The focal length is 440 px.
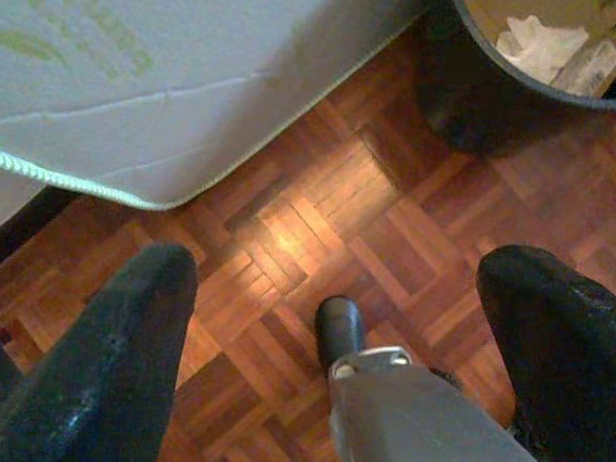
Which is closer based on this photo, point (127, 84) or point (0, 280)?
point (127, 84)

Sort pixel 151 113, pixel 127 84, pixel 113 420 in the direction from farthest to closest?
pixel 151 113 > pixel 127 84 > pixel 113 420

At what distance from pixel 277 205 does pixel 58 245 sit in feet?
1.10

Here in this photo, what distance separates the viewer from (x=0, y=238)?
0.62 metres

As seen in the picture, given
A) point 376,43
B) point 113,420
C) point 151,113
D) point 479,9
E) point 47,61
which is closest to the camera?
point 113,420

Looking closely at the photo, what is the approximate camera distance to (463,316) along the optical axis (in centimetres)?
63.9

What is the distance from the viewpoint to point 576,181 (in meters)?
0.65

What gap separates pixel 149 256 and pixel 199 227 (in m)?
0.58

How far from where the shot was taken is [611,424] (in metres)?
0.06

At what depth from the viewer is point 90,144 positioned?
38.5cm

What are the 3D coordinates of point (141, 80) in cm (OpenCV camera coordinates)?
(-13.5, -12.1, 35.8)

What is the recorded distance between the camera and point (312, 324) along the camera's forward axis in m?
0.64

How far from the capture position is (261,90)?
52.1 cm

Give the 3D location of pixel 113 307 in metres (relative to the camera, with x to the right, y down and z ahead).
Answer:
(-0.031, 0.012, 0.069)

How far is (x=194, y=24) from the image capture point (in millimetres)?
344

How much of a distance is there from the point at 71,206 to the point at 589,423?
723mm

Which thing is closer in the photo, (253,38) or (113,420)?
(113,420)

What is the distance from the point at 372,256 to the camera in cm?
65.2

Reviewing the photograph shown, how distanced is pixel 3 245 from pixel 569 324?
74.6cm

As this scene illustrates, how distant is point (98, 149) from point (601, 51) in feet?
1.82

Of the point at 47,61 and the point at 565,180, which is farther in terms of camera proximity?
the point at 565,180

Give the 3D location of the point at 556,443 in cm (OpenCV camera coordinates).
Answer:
(4.2, 3.6, 7.4)

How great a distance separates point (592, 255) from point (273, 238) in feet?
1.54
